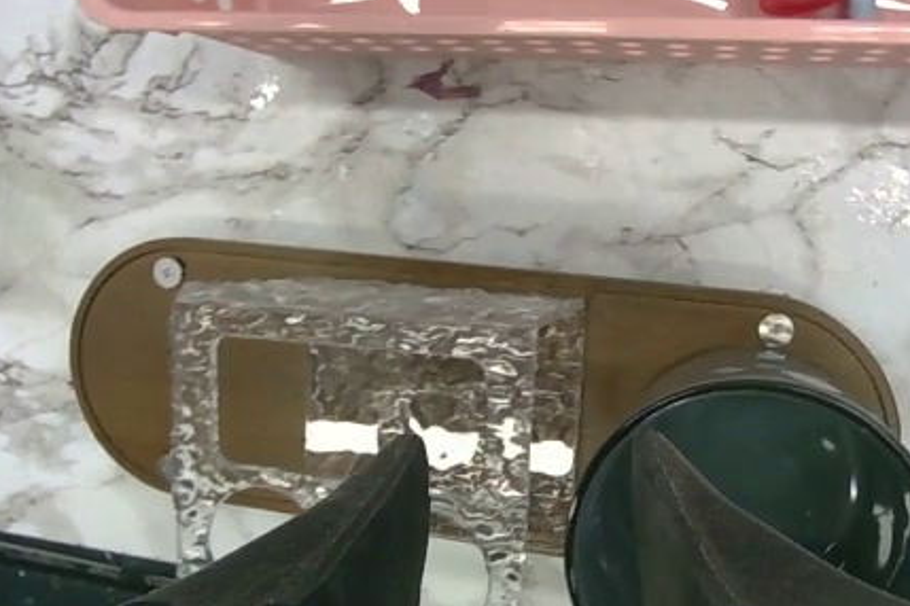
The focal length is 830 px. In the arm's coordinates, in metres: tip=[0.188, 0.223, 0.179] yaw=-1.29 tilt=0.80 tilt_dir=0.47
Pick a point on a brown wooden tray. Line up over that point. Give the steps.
Brown wooden tray: pixel (648, 327)
Spot straight below the gripper: (626, 365)
Gap right in the picture ≈ 0.007 m
Gap up in the picture ≈ 0.014 m
Picture right, in the arm's axes = (cos(yaw), sin(yaw)) = (cos(-1.29), sin(-1.29)) = (0.277, -0.961)
Picture up, in the arm's axes = (-sin(yaw), cos(yaw)) = (0.961, 0.277)
Move = gap right * picture right + gap up * picture up = 0.007 * (0.277, -0.961) + 0.014 * (0.961, 0.277) = (0.015, -0.003) m
Goal = tip + move = (0.188, 0.223) + (0.015, -0.003) = (0.203, 0.220) m
Length of the move = sqrt(0.015^2 + (-0.003)^2) = 0.015 m
Lined up to begin with (within 0.02 m)? 0.015 < 0.02, so yes
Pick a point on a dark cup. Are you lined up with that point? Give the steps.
Dark cup: pixel (760, 422)
Spot straight below the gripper: (626, 365)
Gap right in the picture ≈ 0.044 m
Gap up in the picture ≈ -0.018 m
Picture right, in the arm's axes = (cos(yaw), sin(yaw)) = (cos(-1.29), sin(-1.29)) = (0.277, -0.961)
Picture up, in the arm's axes = (-sin(yaw), cos(yaw)) = (0.961, 0.277)
Move = gap right * picture right + gap up * picture up = 0.044 * (0.277, -0.961) + (-0.018) * (0.961, 0.277) = (-0.005, -0.047) m
Goal = tip + move = (0.188, 0.223) + (-0.005, -0.047) = (0.183, 0.176) m
Length of the move = sqrt((-0.005)^2 + (-0.047)^2) = 0.047 m
Lined up (within 0.02 m)? 0.047 >= 0.02, so no
